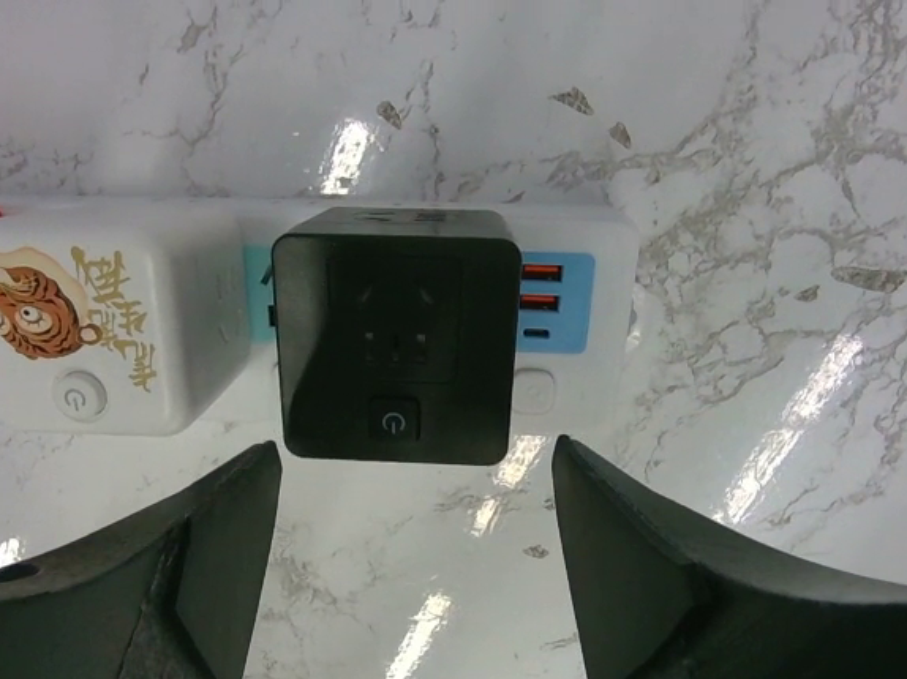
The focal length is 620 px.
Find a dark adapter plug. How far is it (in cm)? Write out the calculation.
Pixel: (398, 299)
Endpoints: (276, 331), (513, 338)
Apparent size = √((513 − 276)² + (338 − 331)²) = 237 px
Physical size ≈ 5.8 cm
Depth = focal length × physical size / apparent size = 620 × 5.8 / 237 = 15.2 cm
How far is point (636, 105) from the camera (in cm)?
20.7
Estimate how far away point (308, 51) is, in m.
0.208
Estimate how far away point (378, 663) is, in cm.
30.6
